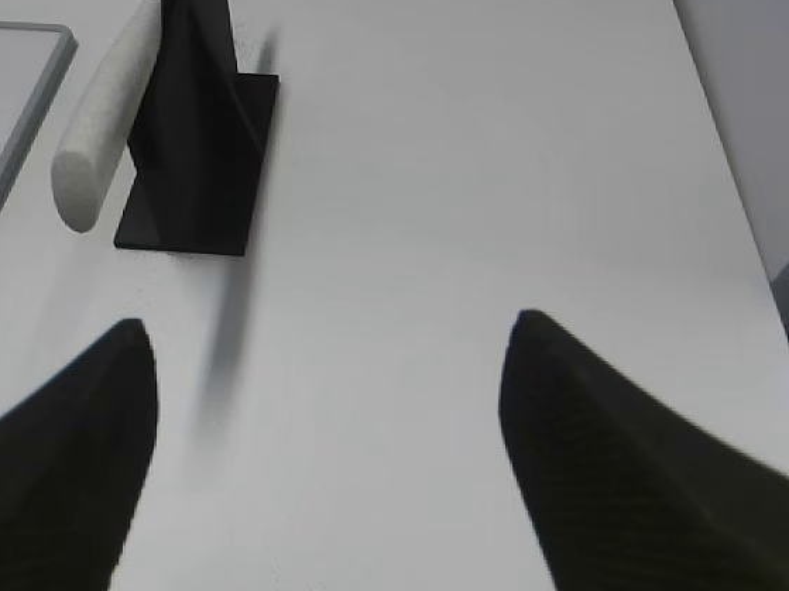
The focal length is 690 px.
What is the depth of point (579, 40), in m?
0.536
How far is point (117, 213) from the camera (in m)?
0.432
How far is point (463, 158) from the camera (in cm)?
46.2
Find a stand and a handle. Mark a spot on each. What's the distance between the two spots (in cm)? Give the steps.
Stand: pixel (203, 127), depth ≈ 40.6 cm
Handle: pixel (110, 89), depth ≈ 28.5 cm
Offset across the image ≈ 1.4 cm
Depth offset = 40.6 − 28.5 = 12.1 cm
Straight-line distance = √(offset across the image² + depth offset²) = √(1.4² + 12.1²) = 12.2 cm
